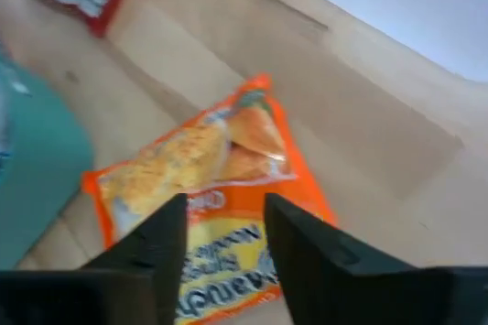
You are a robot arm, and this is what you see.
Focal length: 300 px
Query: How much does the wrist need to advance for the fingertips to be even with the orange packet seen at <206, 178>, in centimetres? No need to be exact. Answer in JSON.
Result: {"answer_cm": 6}
